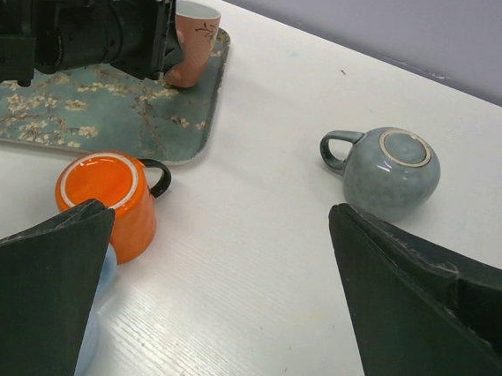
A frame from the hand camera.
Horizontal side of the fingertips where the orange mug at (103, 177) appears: left
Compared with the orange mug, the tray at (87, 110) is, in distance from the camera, farther.
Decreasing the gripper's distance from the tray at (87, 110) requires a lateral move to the left.
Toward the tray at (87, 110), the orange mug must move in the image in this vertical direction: up.
